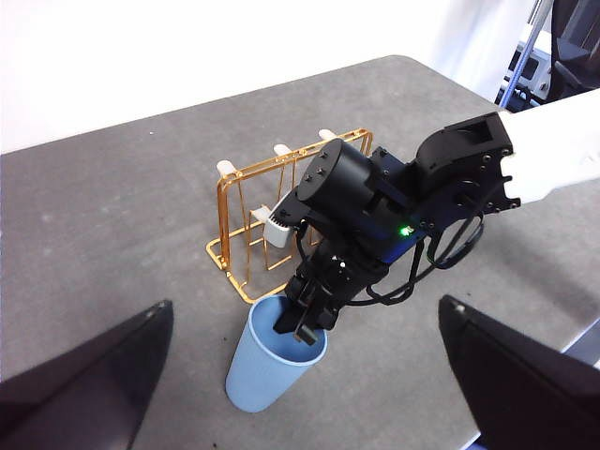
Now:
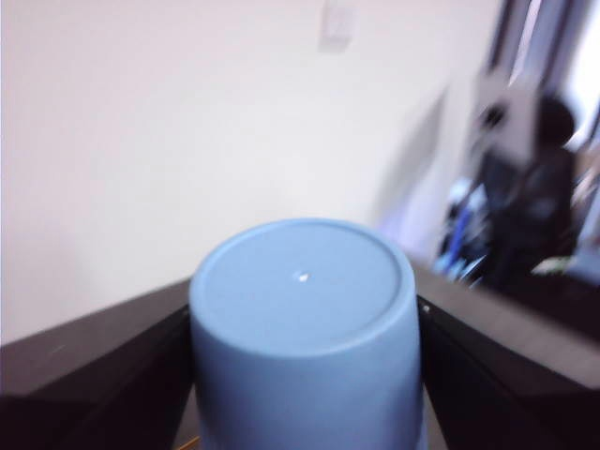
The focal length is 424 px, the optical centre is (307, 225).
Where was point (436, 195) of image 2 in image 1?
[504, 34]
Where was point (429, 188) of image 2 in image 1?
[498, 25]
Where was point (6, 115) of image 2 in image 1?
out of view
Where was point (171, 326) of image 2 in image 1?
on the gripper
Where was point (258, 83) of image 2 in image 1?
out of view
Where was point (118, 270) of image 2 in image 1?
[196, 71]
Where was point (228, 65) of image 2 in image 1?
out of view
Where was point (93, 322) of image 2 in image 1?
[178, 116]
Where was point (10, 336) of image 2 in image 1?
[115, 118]
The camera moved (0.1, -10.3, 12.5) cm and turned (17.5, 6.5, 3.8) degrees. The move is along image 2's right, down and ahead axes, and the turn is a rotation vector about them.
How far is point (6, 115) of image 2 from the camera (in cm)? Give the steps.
Match in image 1: out of view, so can't triangulate
Estimated depth ~ 54.3 cm
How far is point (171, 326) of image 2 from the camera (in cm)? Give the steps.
Match in image 1: it moves with the camera, so can't triangulate
Estimated depth ~ 11.0 cm
